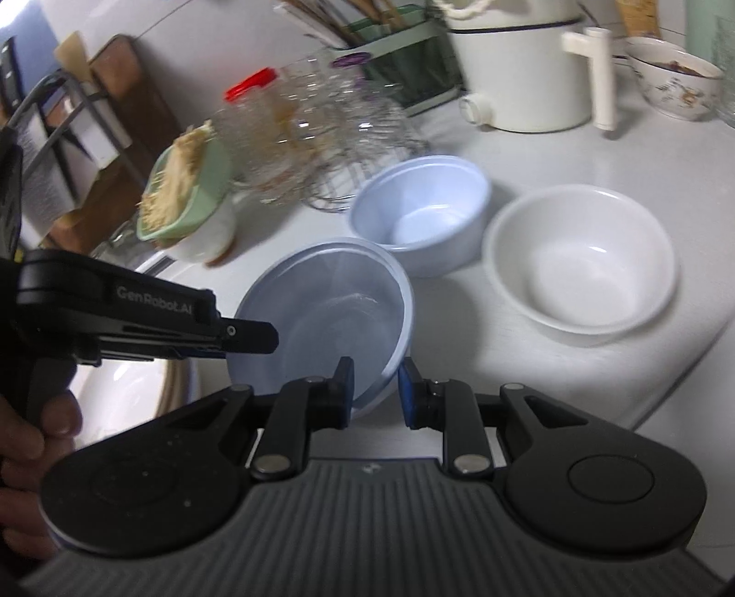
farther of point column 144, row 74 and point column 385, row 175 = point column 144, row 74
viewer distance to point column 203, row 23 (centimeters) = 38
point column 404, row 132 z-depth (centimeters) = 31
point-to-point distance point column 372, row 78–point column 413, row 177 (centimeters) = 24
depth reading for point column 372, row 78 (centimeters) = 43
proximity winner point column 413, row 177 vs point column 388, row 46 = point column 413, row 177
